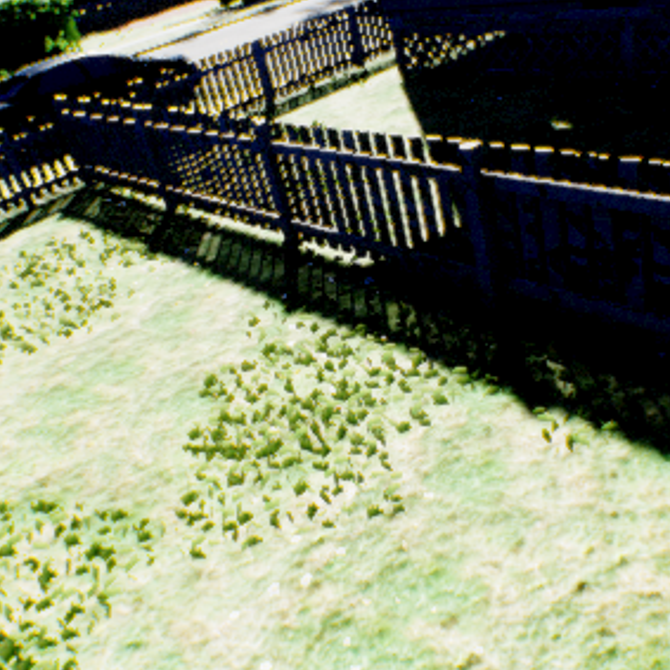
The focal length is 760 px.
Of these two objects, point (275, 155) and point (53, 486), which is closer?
point (53, 486)

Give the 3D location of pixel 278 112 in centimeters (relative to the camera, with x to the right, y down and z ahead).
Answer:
(-107, -430, 1414)

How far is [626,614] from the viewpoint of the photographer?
3.91m

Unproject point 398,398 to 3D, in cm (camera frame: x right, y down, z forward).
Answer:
(49, 46, 580)

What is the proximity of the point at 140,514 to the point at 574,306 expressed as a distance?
3.56 meters

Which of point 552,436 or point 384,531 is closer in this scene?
point 384,531

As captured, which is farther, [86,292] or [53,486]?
[86,292]

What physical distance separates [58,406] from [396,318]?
3.12 meters

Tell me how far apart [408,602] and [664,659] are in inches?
51.2

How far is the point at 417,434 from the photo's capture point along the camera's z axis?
214 inches

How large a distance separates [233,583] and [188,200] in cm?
657

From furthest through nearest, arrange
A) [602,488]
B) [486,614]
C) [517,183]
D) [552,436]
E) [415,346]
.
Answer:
[415,346], [517,183], [552,436], [602,488], [486,614]

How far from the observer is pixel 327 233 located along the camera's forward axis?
801 centimetres

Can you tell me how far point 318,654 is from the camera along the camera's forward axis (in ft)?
13.7

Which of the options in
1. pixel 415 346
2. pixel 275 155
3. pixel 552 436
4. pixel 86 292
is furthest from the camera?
pixel 86 292

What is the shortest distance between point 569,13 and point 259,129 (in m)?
6.19

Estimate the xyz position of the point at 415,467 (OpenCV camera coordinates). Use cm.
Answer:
(55, 86, 516)

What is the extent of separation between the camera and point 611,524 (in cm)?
439

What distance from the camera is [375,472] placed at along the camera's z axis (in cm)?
514

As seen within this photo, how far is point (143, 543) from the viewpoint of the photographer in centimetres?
518

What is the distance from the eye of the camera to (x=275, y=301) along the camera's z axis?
7.65 metres

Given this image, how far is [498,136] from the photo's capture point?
10.3 m

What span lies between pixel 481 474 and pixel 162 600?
2104 mm
